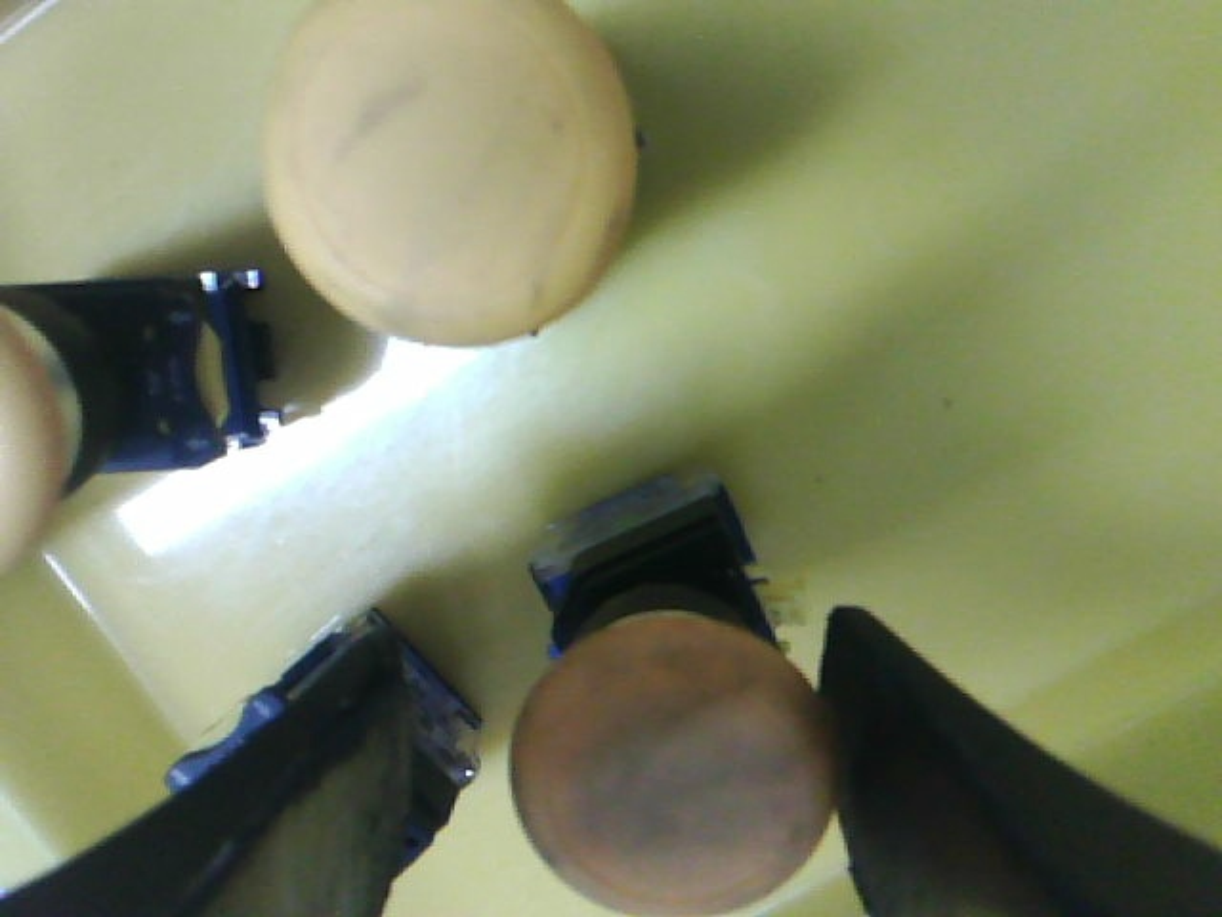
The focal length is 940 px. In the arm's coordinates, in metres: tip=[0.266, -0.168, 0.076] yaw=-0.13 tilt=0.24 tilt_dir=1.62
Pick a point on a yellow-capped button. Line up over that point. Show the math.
Yellow-capped button: pixel (669, 755)
Going straight down, the gripper lands at: (628, 694)
Error right in the picture ~ 0.005 m
Error up in the picture ~ 0.000 m
Picture right, in the arm's axes = (cos(yaw), sin(yaw)) = (cos(-0.13), sin(-0.13)) = (0.992, -0.130)
Picture up, in the arm's axes = (-sin(yaw), cos(yaw)) = (0.130, 0.992)
Move = error right * picture right + error up * picture up = 0.005 * (0.992, -0.130) + 0.000 * (0.130, 0.992) = (0.005, -0.001) m
Target = tip + move = (0.266, -0.168) + (0.005, -0.001) = (0.271, -0.169) m
Length of the move = sqrt(0.005**2 + (-0.001)**2) = 0.005 m
Lined up already (within 0.02 m)? 0.005 < 0.02, so yes
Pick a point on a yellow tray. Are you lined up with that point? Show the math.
Yellow tray: pixel (993, 287)
Going straight down, the gripper lands at: (628, 694)
Error right in the picture ~ 0.064 m
Error up in the picture ~ 0.050 m
Picture right, in the arm's axes = (cos(yaw), sin(yaw)) = (cos(-0.13), sin(-0.13)) = (0.992, -0.130)
Picture up, in the arm's axes = (-sin(yaw), cos(yaw)) = (0.130, 0.992)
Move = error right * picture right + error up * picture up = 0.064 * (0.992, -0.130) + 0.050 * (0.130, 0.992) = (0.070, 0.041) m
Target = tip + move = (0.266, -0.168) + (0.070, 0.041) = (0.336, -0.127) m
Length of the move = sqrt(0.070**2 + 0.041**2) = 0.081 m
Lined up (within 0.02 m)? 0.081 >= 0.02, so no
